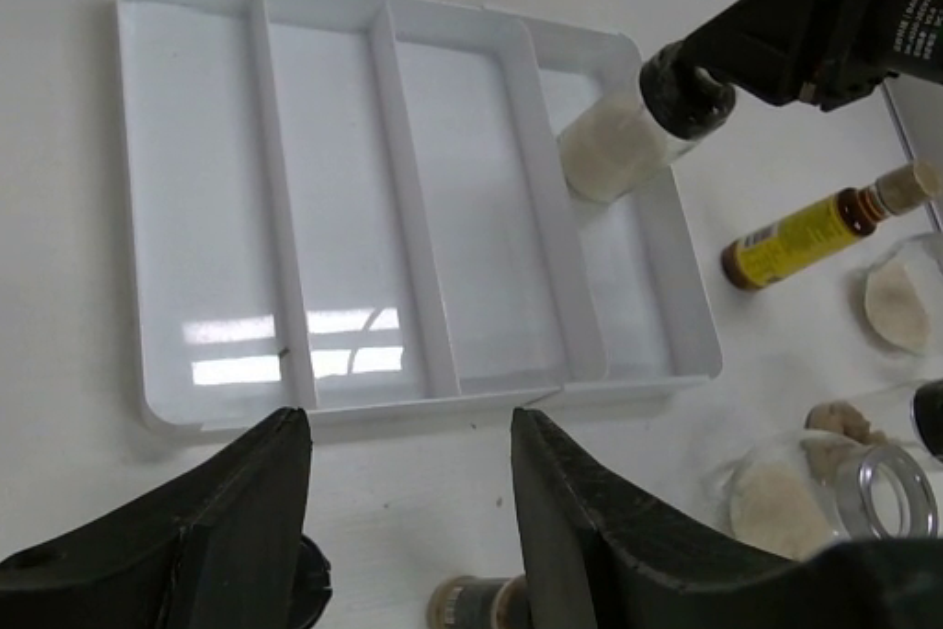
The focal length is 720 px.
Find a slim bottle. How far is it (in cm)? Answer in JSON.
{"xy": [776, 251], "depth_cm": 53.1}
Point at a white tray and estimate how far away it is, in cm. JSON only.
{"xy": [364, 241], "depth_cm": 43.1}
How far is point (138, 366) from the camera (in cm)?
35.1
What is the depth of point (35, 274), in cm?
34.9
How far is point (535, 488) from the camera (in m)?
0.111
